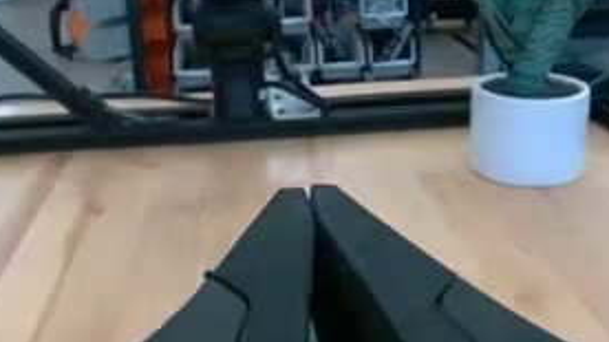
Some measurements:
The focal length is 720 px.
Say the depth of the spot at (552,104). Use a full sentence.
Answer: In camera coordinates, the spot at (552,104) has a depth of 55.6 cm.
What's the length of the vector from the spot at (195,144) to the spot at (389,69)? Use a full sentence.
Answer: The actual distance between the spot at (195,144) and the spot at (389,69) is close to 144.6 cm.
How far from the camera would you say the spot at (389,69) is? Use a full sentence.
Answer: From where the picture was taken, the spot at (389,69) is about 205.8 cm away.
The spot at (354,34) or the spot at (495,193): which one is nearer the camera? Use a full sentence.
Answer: In this photo, of the spot at (354,34) and the spot at (495,193), the one closer to the camera is the spot at (495,193).
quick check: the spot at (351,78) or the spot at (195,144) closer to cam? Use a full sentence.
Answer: Looking at the spot at (351,78) and the spot at (195,144), the camera sits closer to the spot at (195,144).
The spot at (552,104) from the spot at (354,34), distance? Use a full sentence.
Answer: As the crow flies, the spot at (552,104) to the spot at (354,34) is 155.1 cm.
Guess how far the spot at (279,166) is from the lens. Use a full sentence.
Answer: The camera depth at the spot at (279,166) is 63.0 cm.
